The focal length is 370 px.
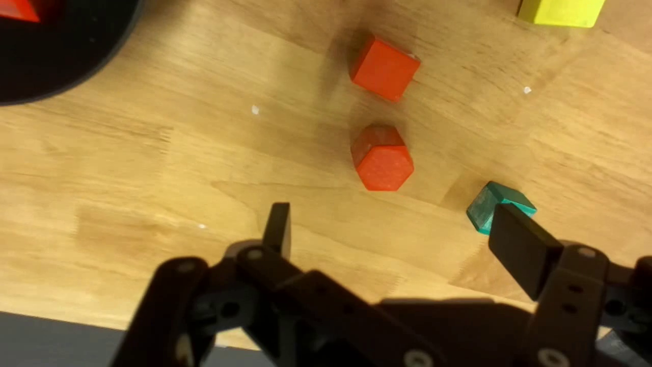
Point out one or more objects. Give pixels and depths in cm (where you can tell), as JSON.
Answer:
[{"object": "green block", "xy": [490, 204]}, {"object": "red hexagonal block", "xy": [384, 163], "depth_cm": 23.7}, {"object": "four-sided red block", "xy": [387, 70], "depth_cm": 21.7}]

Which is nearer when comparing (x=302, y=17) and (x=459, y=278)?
(x=302, y=17)

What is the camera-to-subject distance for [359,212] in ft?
0.969

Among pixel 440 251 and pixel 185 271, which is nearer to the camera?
pixel 185 271

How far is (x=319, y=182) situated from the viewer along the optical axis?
27.7 centimetres

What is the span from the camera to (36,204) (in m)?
0.268

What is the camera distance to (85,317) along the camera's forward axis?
33.5 cm

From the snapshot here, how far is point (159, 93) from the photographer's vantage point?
0.759 ft

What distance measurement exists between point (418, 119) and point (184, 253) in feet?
0.689

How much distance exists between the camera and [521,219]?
141 millimetres

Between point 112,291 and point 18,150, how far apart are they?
13.8cm

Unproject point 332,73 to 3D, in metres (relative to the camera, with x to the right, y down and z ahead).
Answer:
(0.003, -0.070, 0.233)

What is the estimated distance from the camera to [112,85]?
22.6cm

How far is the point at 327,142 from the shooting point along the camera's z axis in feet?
0.851

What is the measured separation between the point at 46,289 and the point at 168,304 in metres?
0.303

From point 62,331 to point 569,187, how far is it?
0.458 m

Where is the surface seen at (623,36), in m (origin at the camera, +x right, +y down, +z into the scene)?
(0.186, -0.094, 0.236)

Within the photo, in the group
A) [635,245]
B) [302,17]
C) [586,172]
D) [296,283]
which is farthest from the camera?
[635,245]
